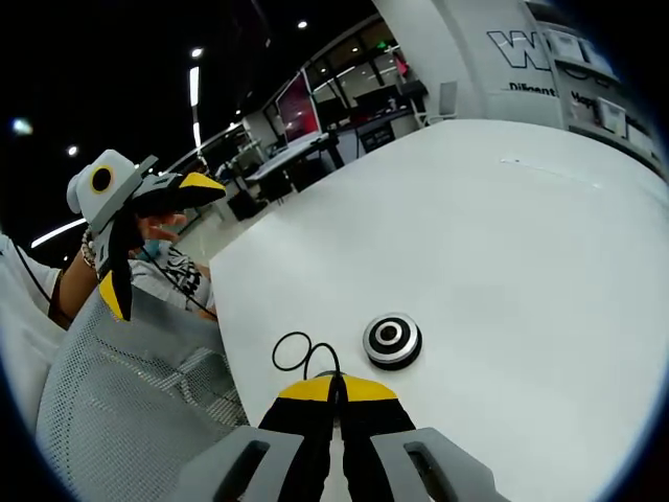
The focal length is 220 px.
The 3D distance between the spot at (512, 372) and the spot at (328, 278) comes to twenty-one centimetres.
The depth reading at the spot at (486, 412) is nine centimetres.
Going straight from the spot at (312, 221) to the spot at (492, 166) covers thirty-seven centimetres.
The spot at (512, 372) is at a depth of ten centimetres.
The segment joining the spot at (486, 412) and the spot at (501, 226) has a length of twenty centimetres.
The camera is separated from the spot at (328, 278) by twenty-six centimetres.
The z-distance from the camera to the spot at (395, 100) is one hundred ninety-two centimetres.
